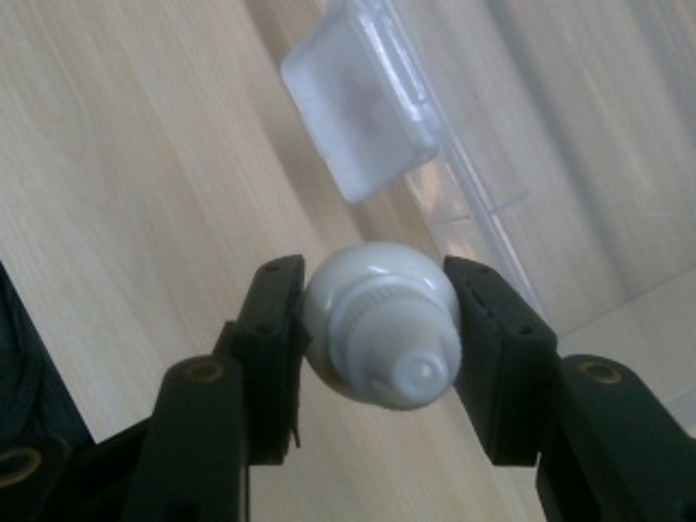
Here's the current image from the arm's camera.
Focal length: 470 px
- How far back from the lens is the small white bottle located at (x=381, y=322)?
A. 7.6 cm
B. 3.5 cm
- A
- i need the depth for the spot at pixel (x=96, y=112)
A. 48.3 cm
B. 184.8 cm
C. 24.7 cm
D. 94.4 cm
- C
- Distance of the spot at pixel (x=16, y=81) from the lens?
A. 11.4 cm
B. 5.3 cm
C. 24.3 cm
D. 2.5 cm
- C
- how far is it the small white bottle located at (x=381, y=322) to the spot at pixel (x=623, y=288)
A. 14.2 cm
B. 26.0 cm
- B
